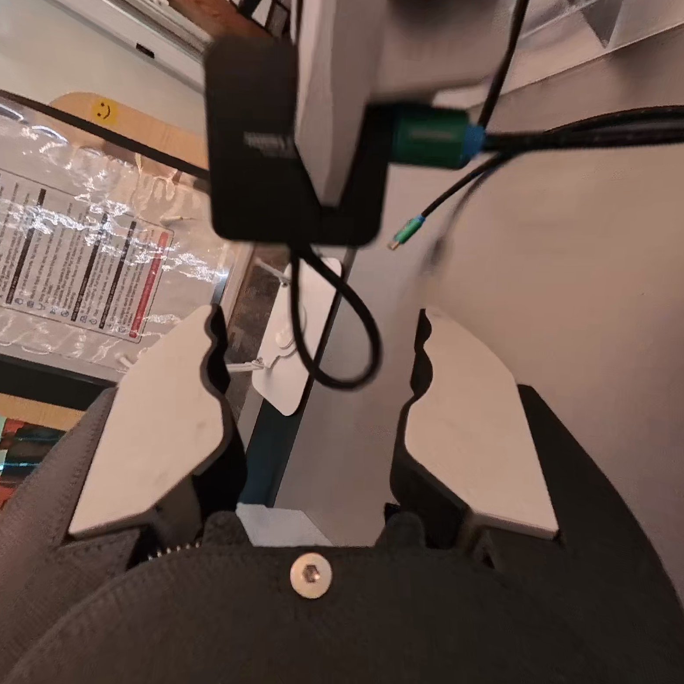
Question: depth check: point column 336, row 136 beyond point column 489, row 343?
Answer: No.

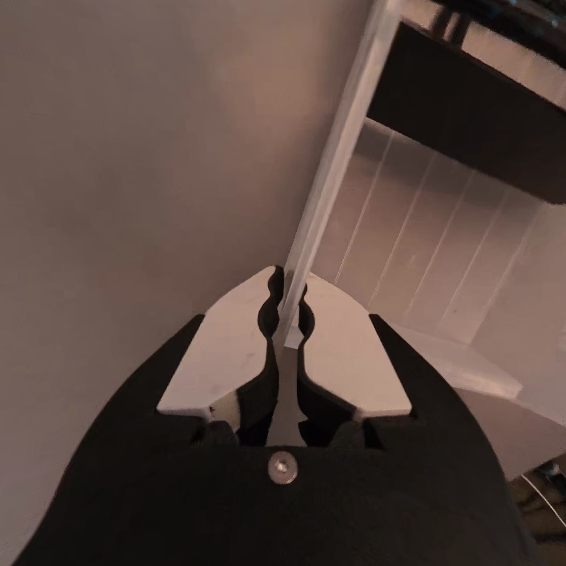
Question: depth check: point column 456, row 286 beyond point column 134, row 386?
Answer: Yes.

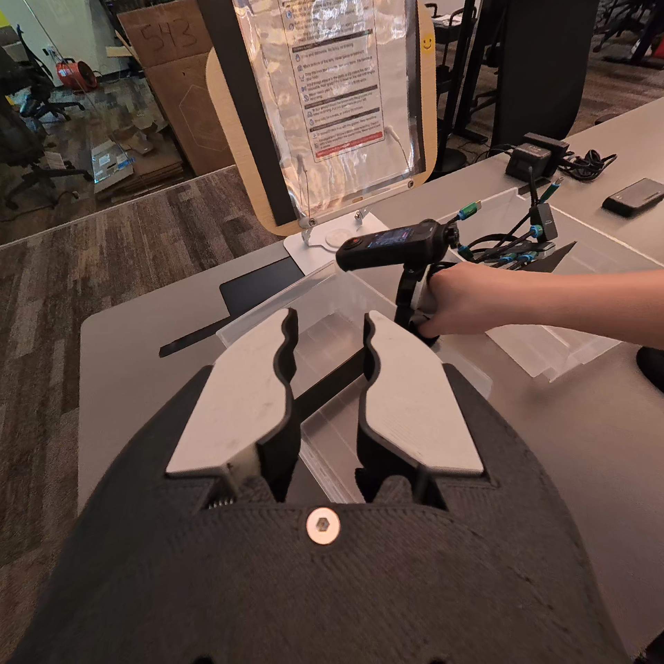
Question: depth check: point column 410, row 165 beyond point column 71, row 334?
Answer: No.

